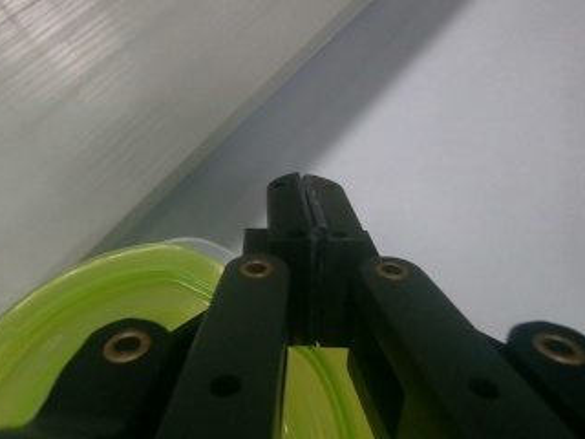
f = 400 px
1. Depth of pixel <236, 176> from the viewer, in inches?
Roughly 7.0 inches from the viewpoint.
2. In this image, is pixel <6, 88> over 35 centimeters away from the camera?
nope
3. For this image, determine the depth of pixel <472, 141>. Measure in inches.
Somewhere near 7.3 inches.
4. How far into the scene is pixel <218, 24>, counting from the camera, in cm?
Around 19.5 centimeters.
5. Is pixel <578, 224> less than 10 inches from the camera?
yep
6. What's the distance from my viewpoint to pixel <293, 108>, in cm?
Roughly 19.2 centimeters from the viewpoint.
